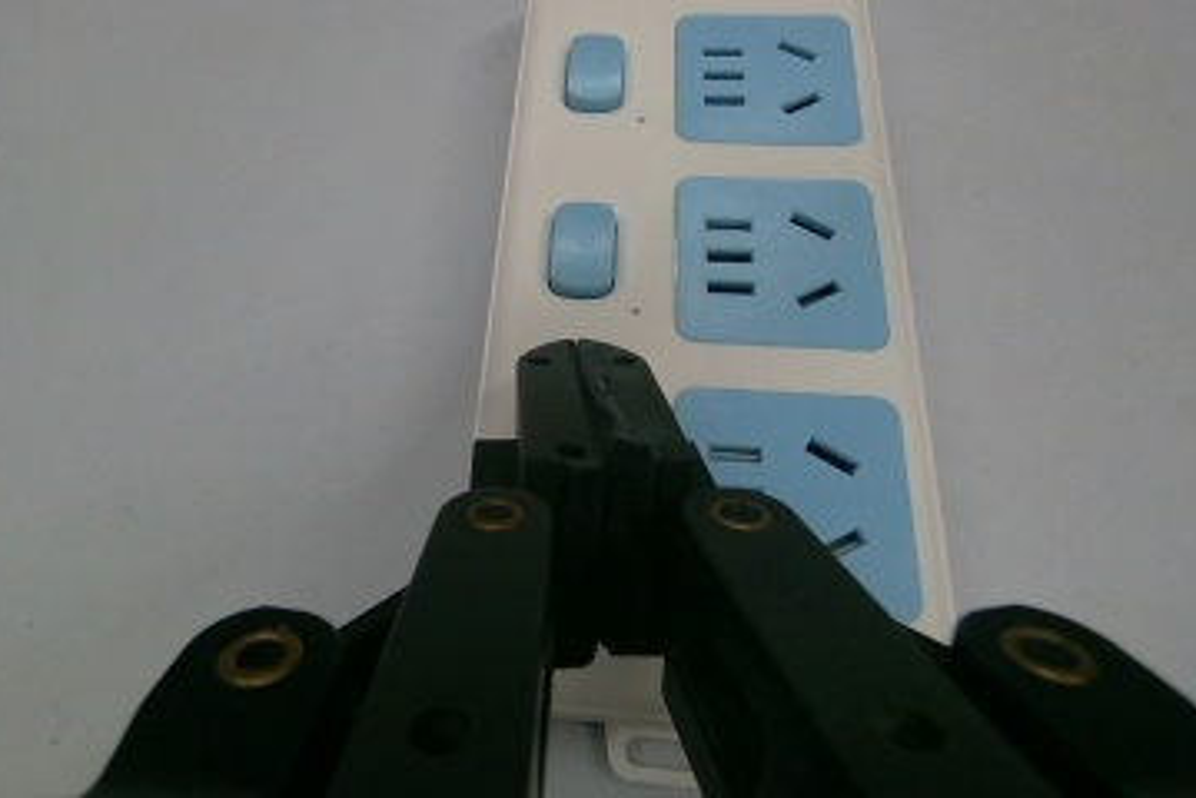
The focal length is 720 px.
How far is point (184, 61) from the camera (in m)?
0.192
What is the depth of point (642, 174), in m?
0.132
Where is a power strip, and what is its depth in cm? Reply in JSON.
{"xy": [709, 234], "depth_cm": 12.6}
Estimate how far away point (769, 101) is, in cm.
13.7
